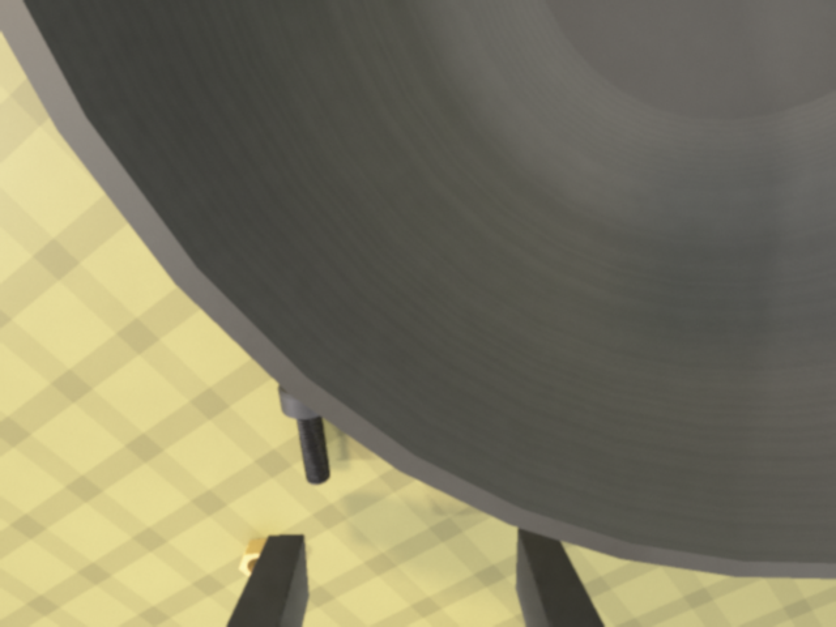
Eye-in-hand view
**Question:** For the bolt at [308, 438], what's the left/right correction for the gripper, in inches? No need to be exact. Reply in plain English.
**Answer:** The lateral move that lines the hand up with the bolt at [308, 438] is 1 inch left.

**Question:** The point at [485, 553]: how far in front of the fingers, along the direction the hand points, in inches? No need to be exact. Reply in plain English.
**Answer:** Measured along the approach axis, the fingertips are short of the point at [485, 553] by 1 inch.

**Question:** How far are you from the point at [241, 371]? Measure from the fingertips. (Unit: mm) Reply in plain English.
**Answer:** The distance separating the point at [241, 371] from the fingertips is 57 millimeters.

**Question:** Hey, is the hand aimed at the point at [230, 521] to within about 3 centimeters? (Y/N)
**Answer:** N

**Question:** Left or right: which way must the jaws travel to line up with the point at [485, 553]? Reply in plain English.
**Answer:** The point at [485, 553] is positioned to the gripper's right.

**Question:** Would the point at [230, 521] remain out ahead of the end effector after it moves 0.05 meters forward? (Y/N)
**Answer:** N

